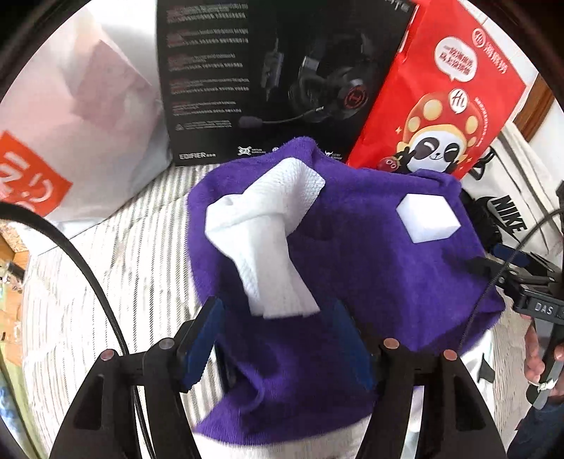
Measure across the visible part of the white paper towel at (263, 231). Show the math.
Physical span ≈ 9.6 cm
Opposite edges: (259, 316), (266, 172)
Span in pixels = sqrt((266 - 259)^2 + (316 - 172)^2) = 144 px
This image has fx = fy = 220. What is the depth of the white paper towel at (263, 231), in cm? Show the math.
Depth = focal length * physical span / span in pixels = 220 * 9.6 / 144 = 14.7 cm
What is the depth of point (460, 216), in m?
0.226
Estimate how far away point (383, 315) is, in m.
0.170
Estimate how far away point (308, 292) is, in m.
0.145
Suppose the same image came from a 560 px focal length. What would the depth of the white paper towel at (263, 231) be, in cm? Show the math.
Depth = focal length * physical span / span in pixels = 560 * 9.6 / 144 = 37.3 cm
